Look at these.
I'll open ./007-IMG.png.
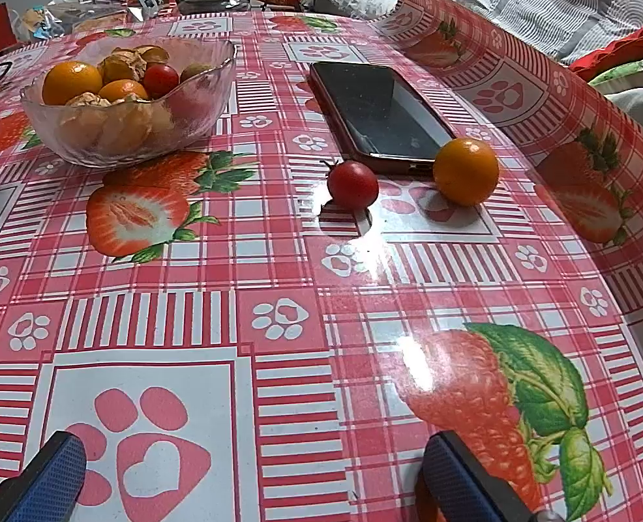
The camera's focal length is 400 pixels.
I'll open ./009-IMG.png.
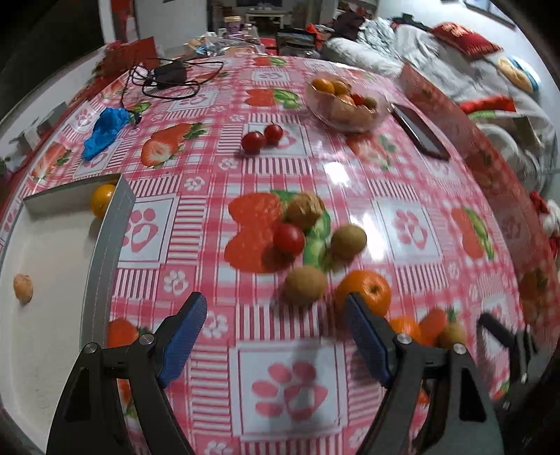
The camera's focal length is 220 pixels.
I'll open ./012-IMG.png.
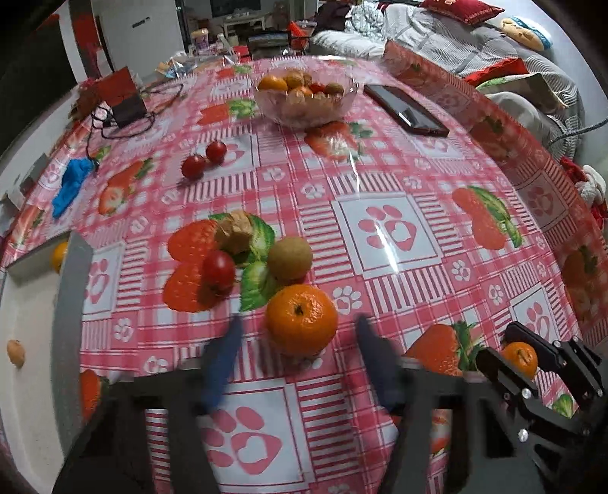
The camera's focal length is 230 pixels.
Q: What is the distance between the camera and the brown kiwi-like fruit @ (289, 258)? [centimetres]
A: 13.0
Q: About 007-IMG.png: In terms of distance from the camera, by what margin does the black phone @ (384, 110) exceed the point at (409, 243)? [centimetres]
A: 7.6
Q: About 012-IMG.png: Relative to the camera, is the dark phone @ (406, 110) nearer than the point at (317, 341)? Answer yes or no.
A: no
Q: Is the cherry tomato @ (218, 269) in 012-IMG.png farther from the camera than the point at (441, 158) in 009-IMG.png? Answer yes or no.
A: no
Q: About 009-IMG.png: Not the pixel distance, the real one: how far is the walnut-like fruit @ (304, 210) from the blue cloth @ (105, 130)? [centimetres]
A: 32.4
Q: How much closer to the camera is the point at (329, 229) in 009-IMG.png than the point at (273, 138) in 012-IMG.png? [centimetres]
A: 5.2
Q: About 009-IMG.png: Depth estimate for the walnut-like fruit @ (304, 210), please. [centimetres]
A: 15.0
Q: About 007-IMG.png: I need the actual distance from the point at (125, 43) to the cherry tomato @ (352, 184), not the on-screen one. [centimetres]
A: 18.8
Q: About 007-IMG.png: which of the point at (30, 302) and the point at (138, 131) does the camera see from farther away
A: point at (138, 131)
